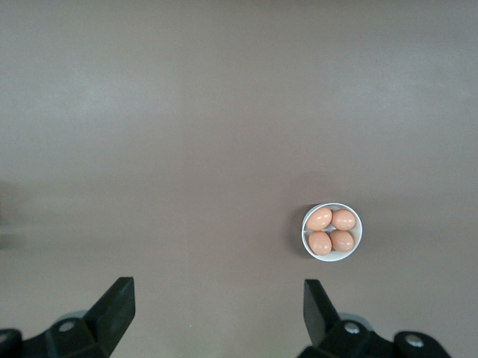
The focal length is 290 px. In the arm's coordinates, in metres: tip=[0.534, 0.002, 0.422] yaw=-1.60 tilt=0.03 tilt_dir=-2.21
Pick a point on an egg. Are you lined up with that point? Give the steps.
Egg: pixel (319, 240)
Going straight down, the gripper lands at: (228, 182)
Error right in the image ≈ 0.174 m
Error up in the image ≈ -0.113 m
Image right, in the arm's axes = (cos(yaw), sin(yaw)) = (cos(-1.60), sin(-1.60)) = (-0.029, -1.000)
Image up, in the arm's axes = (-sin(yaw), cos(yaw)) = (1.000, -0.029)
Move = error right × image right + error up × image up = 0.174 × (-0.029, -1.000) + (-0.113) × (1.000, -0.029) = (-0.118, -0.171) m
Goal = tip + move = (0.534, 0.002) + (-0.118, -0.171) = (0.416, -0.169) m
Distance to move = √((-0.118)² + (-0.171)²) = 0.208 m
Lined up (within 0.02 m)? 0.208 ≥ 0.02, so no
